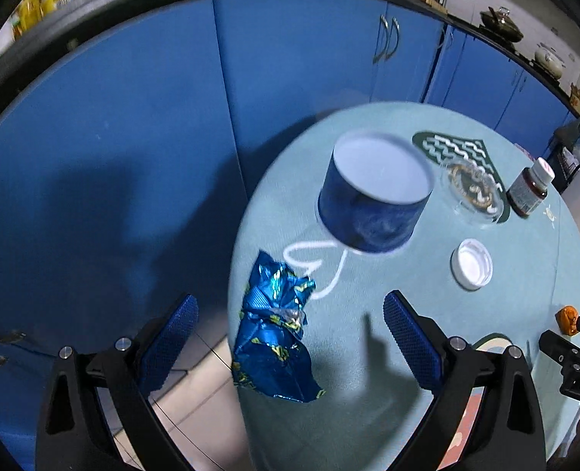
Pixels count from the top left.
What's the distance to the blue cup at <372, 202> from the camera position? Tell me briefly.
It's roughly 12.5 centimeters from the lens.
How much further away from here is the blue wrapper at <275, 338> than pixel <184, 319>? Tell me briefly.
About 2.4 centimeters.
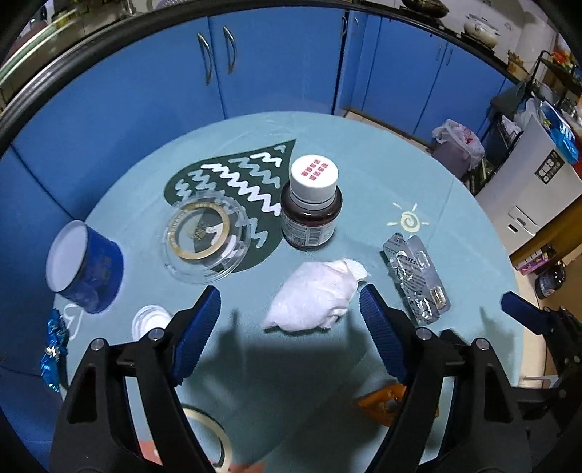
What's the distance to the round teal table at <364, 175> from the camera position? Tell me briefly.
It's roughly 22.9 centimeters from the lens.
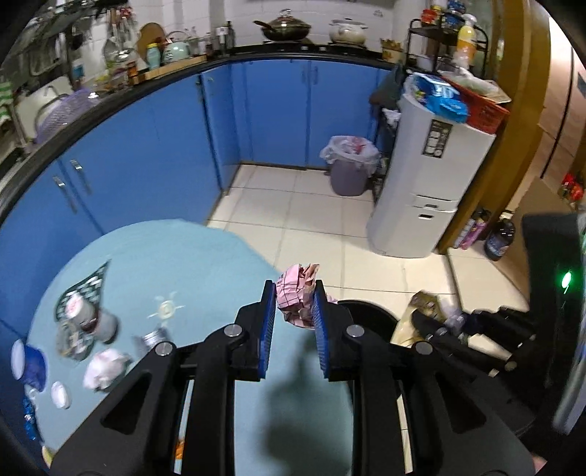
What's the distance to pixel <374, 271> from the camera position? Tell me briefly.
It's roughly 97.4 centimeters from the lens.
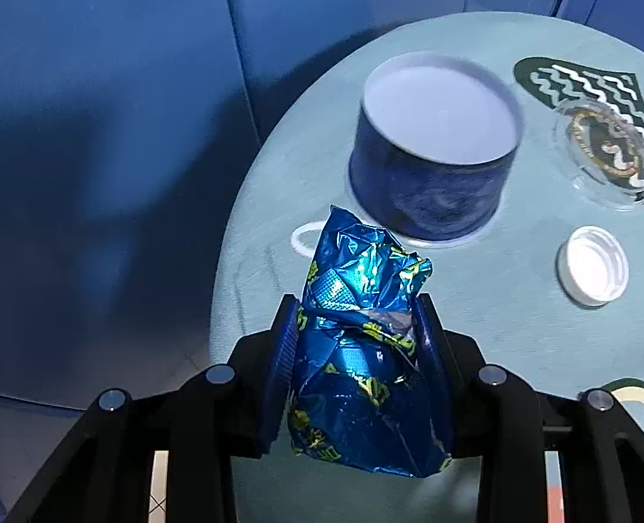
What's the distance to the crumpled blue foil wrapper at <364, 374> from the camera position? Tell me briefly.
It's roughly 9.4 centimeters from the lens.
